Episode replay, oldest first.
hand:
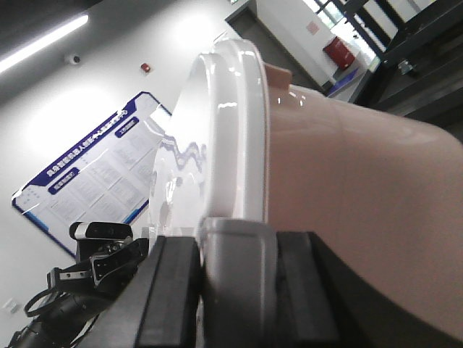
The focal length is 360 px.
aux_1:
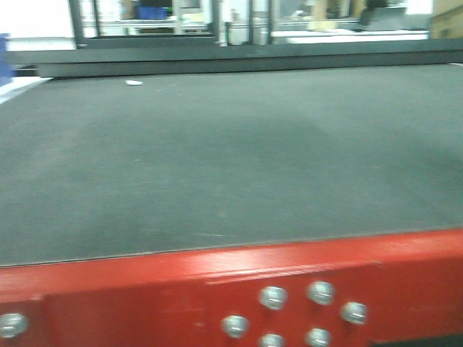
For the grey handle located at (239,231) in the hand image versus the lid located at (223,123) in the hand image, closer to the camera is the grey handle.
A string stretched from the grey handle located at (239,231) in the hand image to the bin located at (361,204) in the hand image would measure 0.087 m.
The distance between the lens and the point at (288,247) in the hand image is 0.097 m.
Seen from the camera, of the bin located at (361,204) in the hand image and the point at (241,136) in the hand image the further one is the bin located at (361,204) in the hand image.
